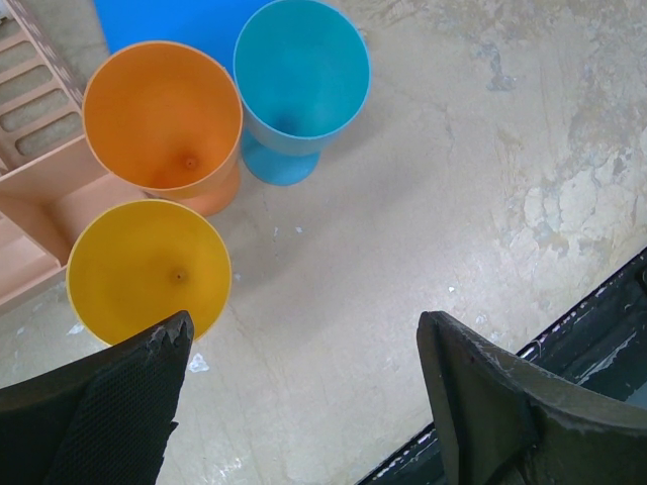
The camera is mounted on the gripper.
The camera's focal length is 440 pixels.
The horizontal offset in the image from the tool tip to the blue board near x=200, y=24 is 11.7 centimetres to the left.
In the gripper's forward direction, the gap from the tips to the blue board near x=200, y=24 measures 33.6 centimetres.
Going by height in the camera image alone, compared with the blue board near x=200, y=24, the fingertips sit lower.
